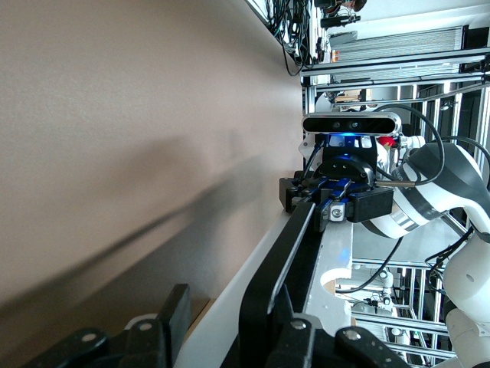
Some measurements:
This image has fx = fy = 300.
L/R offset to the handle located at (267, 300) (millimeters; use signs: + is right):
+19
